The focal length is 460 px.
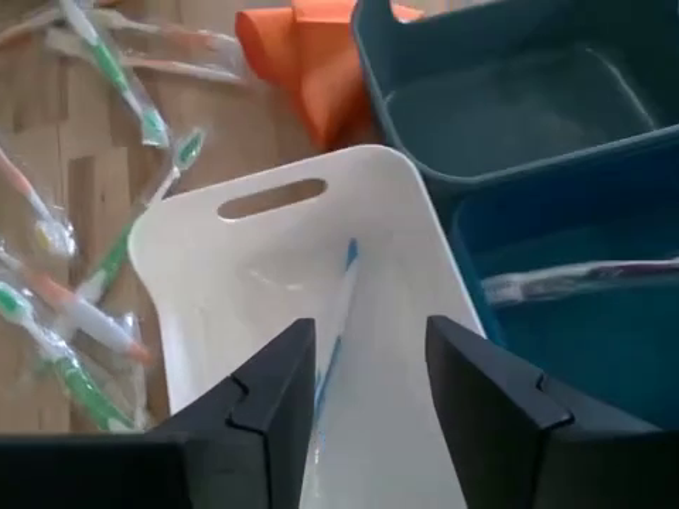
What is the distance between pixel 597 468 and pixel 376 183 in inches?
7.53

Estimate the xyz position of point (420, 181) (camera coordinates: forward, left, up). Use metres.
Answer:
(0.206, -0.036, 0.032)

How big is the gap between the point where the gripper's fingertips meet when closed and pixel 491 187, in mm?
129

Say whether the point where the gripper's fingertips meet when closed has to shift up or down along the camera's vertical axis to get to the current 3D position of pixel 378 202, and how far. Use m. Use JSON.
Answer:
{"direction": "up", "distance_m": 0.046}

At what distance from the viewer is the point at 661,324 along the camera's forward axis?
254mm

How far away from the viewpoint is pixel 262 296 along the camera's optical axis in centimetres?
27.4

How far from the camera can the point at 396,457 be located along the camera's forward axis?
234mm

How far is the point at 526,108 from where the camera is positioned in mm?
317

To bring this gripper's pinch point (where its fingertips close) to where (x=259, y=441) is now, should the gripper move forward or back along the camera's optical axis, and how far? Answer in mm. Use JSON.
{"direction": "back", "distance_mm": 52}

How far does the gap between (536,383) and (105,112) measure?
369 mm

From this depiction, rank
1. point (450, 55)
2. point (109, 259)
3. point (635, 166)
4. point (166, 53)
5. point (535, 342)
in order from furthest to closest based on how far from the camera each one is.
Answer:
1. point (166, 53)
2. point (450, 55)
3. point (109, 259)
4. point (535, 342)
5. point (635, 166)

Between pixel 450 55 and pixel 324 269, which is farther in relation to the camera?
pixel 450 55

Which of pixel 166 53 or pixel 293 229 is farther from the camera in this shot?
pixel 166 53

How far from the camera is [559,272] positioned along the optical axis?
24.5 cm

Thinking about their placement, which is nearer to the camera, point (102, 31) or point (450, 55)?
point (450, 55)

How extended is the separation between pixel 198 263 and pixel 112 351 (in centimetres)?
7.0

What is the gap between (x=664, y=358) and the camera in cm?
24.6

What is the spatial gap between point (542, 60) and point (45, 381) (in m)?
0.384

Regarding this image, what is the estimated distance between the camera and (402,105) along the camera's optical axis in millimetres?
320

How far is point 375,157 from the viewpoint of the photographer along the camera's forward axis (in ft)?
0.719

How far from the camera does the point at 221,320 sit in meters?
0.270

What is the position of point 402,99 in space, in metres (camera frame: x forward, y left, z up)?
(0.321, -0.044, 0.108)

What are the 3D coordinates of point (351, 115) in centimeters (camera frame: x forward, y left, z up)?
(29.9, -0.8, 9.0)

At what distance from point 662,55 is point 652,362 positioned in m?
0.191

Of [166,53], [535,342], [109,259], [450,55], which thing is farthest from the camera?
[166,53]

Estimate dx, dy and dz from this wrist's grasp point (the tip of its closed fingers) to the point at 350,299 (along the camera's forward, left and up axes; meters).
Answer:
(0.161, 0.003, -0.007)
